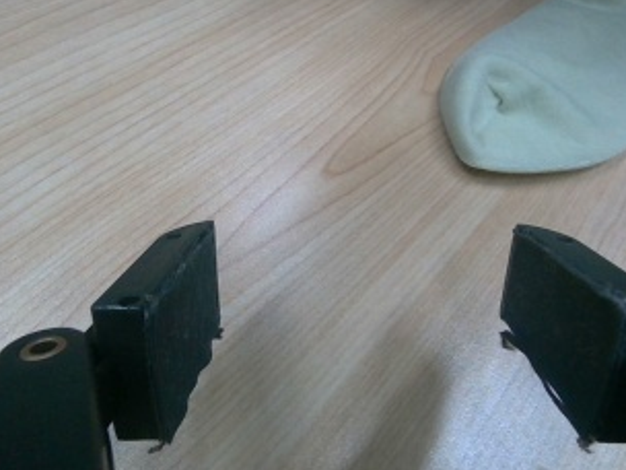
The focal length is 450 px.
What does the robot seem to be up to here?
It may be about to pick up the pale green cloth item, though the photo doesn't make that certain.
Which object, the surface at (52, 240) or the flat sock at (583, 85), has more distance to the camera?
The flat sock at (583, 85).
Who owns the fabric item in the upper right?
I can't tell from the photo who owns it.
Let me know the depth of the surface at (618, 66).
Approximately 19.4 cm.
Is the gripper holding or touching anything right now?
No, nothing between its jaws.
